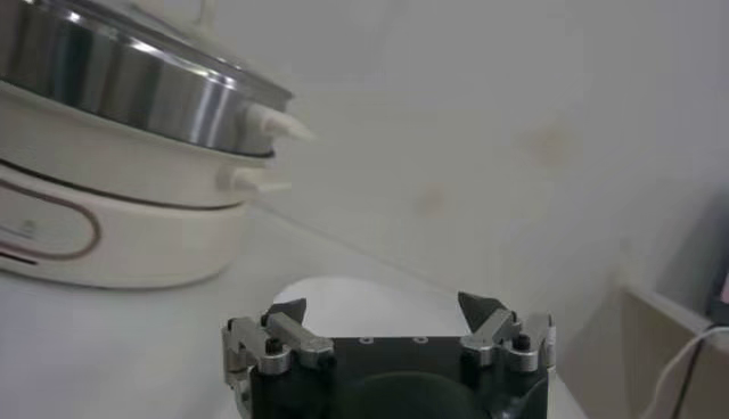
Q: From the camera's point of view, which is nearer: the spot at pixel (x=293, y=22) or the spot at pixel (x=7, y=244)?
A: the spot at pixel (x=7, y=244)
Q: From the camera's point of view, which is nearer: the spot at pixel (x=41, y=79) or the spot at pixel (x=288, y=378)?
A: the spot at pixel (x=288, y=378)
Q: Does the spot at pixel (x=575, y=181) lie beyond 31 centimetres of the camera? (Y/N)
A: Y
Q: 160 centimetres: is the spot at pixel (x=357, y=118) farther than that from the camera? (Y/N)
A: N
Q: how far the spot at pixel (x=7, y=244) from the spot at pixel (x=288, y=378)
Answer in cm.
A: around 30 centimetres
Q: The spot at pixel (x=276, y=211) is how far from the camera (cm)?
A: around 73 centimetres
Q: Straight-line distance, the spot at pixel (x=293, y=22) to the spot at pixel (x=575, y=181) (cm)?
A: around 59 centimetres
